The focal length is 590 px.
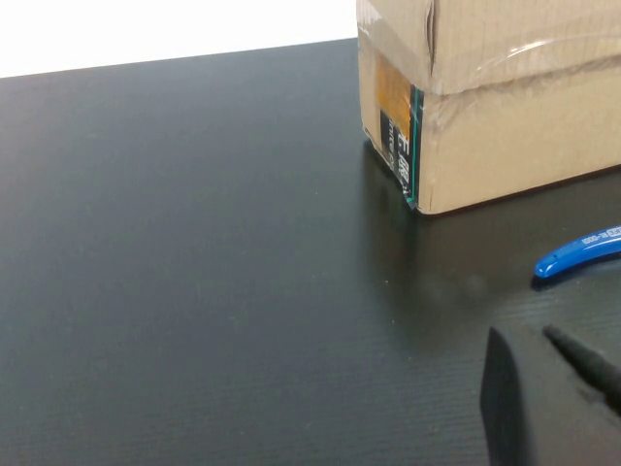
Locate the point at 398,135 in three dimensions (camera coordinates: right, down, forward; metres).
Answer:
(0.054, -0.066, 0.349)

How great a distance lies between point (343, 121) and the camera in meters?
0.43

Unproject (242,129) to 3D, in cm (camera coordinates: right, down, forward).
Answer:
(-4.8, -8.6, 43.6)

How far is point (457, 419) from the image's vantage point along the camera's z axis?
0.801 feet

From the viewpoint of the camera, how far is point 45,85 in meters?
0.52

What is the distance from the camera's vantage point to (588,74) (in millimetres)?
309

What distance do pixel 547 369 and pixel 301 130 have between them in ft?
1.17

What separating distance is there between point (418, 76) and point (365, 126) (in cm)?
11.1

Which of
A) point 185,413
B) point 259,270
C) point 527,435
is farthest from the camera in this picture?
point 259,270

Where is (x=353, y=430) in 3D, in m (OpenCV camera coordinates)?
(0.019, 0.076, 0.244)

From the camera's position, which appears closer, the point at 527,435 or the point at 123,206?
the point at 527,435

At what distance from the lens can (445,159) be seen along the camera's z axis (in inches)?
12.43

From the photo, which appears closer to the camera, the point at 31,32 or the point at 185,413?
the point at 185,413

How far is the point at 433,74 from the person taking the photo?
0.28 metres

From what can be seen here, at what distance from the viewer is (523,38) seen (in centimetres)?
28.0

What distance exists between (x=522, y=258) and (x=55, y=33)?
46.3 cm

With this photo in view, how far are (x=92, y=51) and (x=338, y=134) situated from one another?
282 millimetres

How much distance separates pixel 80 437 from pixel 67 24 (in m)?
0.42

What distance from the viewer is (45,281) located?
32.5 centimetres

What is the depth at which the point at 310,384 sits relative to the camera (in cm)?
26.2

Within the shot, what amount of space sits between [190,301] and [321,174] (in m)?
0.13

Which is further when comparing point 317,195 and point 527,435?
point 317,195

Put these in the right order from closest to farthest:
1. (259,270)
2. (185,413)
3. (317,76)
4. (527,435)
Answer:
1. (527,435)
2. (185,413)
3. (259,270)
4. (317,76)
